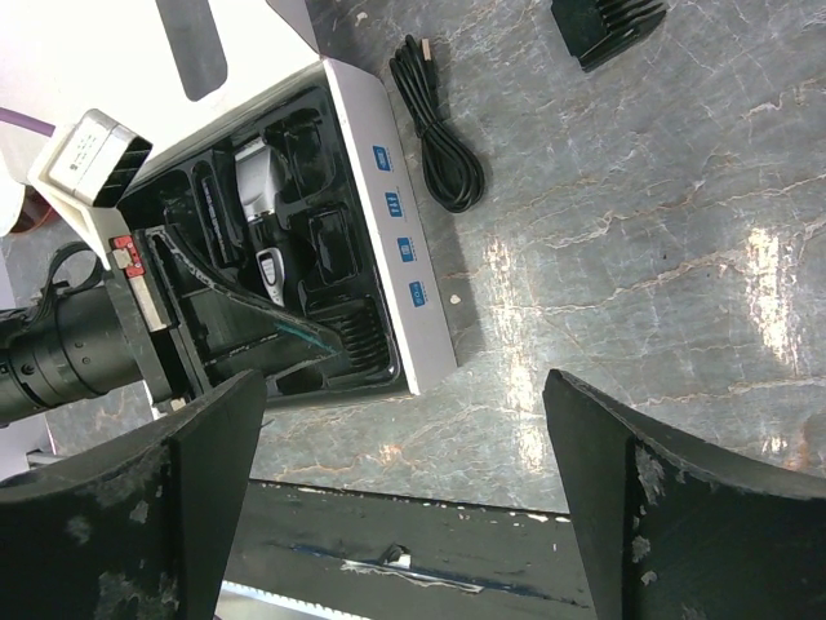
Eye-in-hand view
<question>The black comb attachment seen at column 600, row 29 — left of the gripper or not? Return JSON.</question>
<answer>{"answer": false}</answer>
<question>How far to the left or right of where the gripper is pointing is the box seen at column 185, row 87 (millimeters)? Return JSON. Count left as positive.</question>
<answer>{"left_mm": 153}</answer>
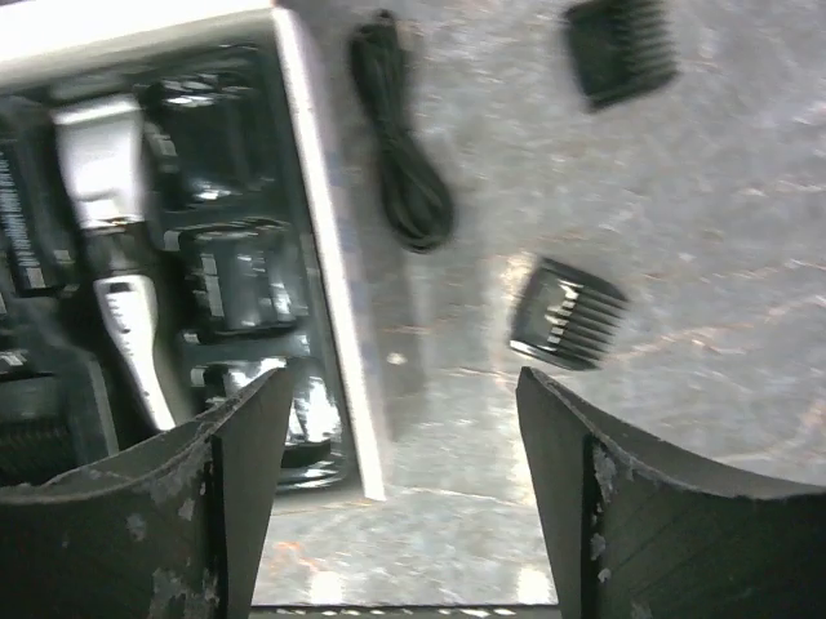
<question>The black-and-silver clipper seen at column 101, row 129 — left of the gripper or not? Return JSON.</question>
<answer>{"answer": true}</answer>
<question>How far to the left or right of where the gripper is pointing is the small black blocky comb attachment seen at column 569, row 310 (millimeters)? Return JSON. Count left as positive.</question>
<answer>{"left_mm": -84}</answer>
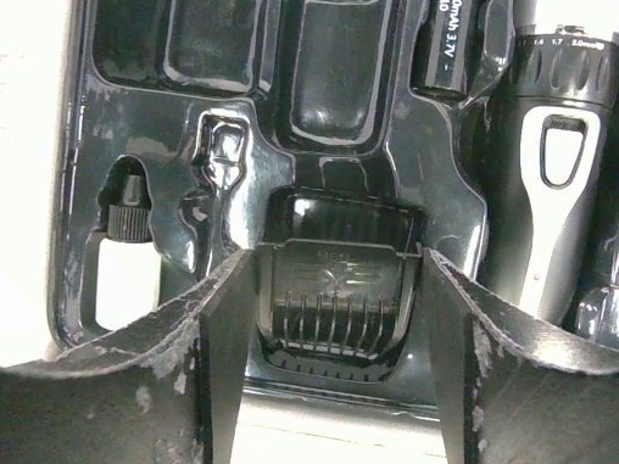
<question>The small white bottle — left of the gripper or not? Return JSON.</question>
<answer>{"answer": true}</answer>
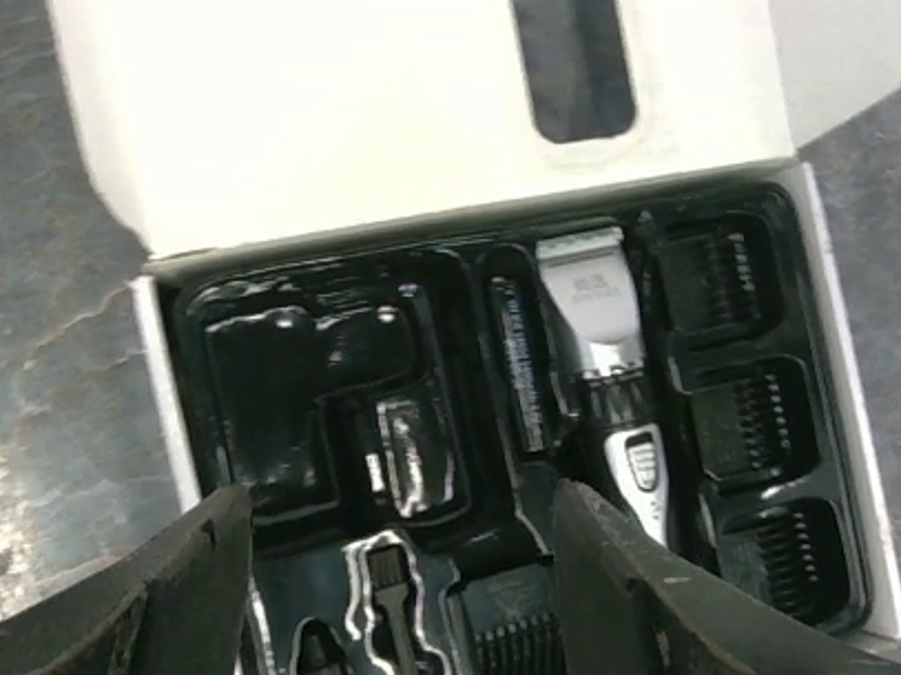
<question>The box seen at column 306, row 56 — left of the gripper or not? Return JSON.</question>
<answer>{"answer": true}</answer>
